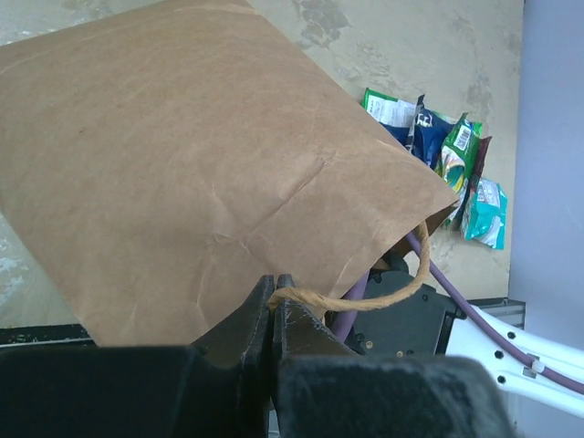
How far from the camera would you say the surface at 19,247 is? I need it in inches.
13.5 inches
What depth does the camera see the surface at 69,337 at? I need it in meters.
0.361 meters
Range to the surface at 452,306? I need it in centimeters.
27.7 centimeters
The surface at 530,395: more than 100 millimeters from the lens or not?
yes
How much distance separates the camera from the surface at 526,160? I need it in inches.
31.4 inches
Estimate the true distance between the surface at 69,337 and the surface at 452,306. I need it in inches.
14.5 inches
